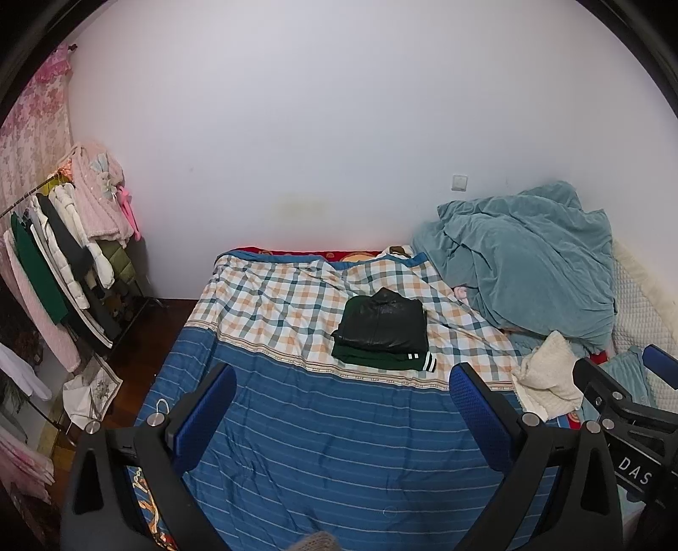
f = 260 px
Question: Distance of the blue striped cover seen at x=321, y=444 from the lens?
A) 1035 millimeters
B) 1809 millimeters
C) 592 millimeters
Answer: C

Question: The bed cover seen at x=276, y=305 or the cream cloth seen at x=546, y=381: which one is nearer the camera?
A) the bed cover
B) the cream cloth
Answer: B

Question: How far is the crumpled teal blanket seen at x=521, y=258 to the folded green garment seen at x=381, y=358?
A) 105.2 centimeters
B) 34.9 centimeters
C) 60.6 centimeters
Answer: C

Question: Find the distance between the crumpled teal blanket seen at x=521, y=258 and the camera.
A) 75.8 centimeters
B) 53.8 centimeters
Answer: A

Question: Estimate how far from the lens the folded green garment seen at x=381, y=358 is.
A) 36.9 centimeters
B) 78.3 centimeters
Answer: B

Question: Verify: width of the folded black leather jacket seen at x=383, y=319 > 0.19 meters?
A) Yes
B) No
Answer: A

